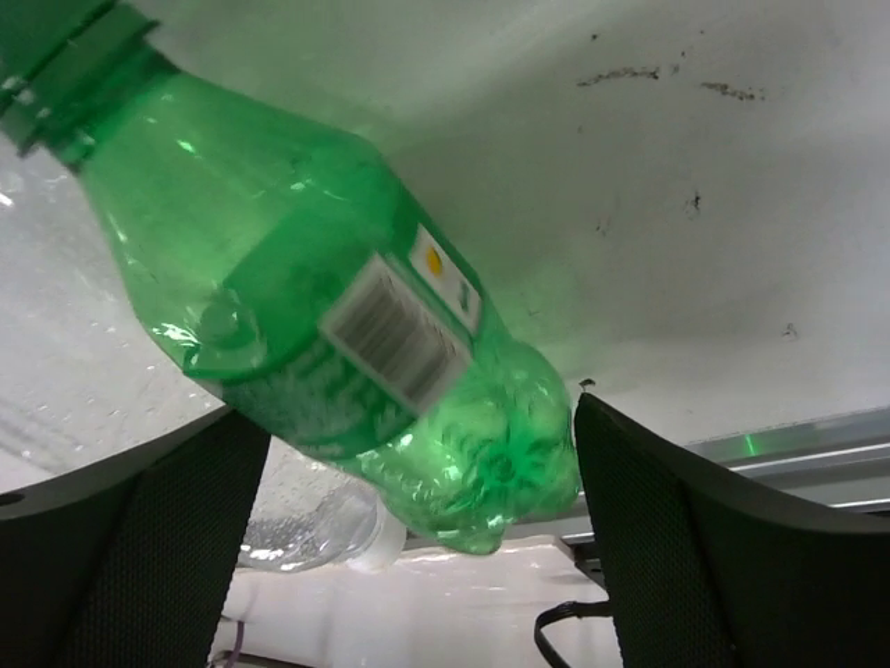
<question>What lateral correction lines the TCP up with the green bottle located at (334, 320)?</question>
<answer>12 mm left</answer>
